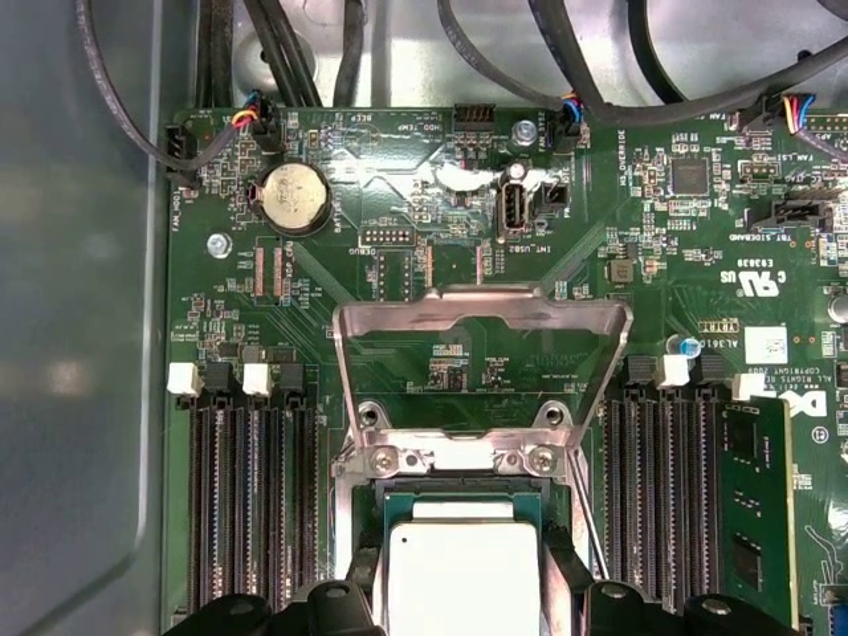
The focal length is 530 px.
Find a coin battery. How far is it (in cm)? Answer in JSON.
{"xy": [290, 199], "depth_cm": 15.7}
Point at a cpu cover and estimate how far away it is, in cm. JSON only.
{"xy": [477, 309], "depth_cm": 16.0}
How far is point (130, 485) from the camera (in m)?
0.14
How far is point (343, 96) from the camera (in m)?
0.18
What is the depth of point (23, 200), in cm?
10.8
